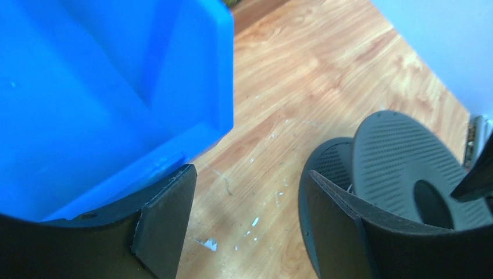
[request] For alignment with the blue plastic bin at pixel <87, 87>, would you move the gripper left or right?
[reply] left
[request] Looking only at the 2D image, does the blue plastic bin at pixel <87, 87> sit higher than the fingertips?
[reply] yes
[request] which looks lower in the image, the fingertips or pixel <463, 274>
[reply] pixel <463, 274>
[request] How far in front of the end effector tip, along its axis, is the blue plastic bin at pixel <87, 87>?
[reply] about 2.6in
